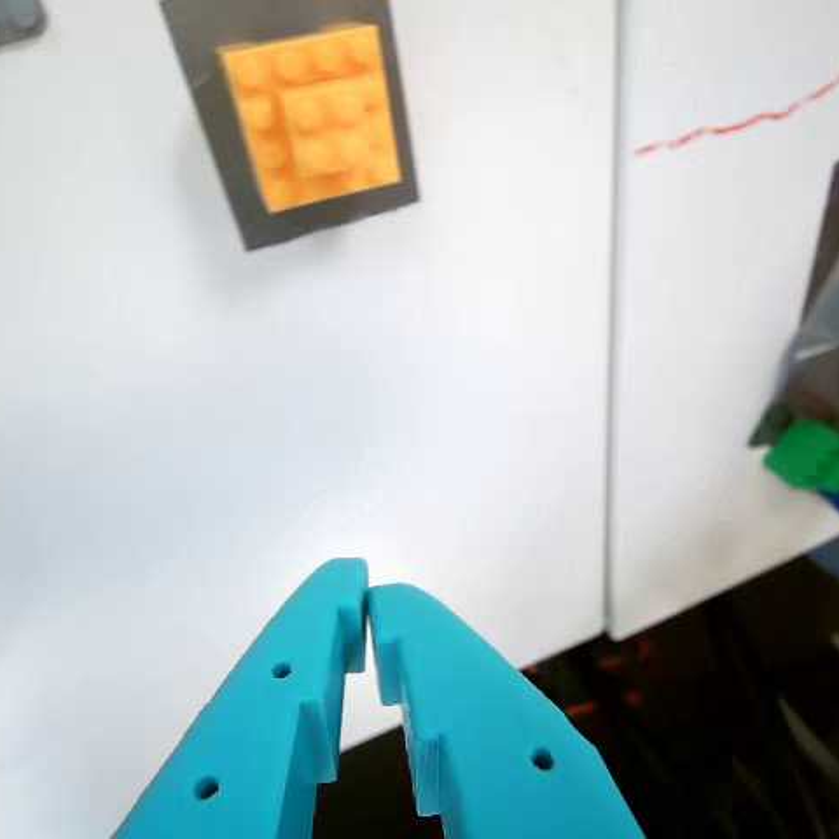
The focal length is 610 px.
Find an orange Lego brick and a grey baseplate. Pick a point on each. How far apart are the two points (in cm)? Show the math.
Orange Lego brick: at (310, 95), depth ≈ 11.4 cm
Grey baseplate: at (219, 30), depth ≈ 12.7 cm
Offset across the image ≈ 2.8 cm
Depth offset = 12.7 - 11.4 = 1.3 cm
Straight-line distance = √(offset across the image² + depth offset²) = √(2.8² + 1.3²) = 3.1 cm
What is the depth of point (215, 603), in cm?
21.2
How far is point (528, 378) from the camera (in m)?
0.205
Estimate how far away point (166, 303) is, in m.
0.153
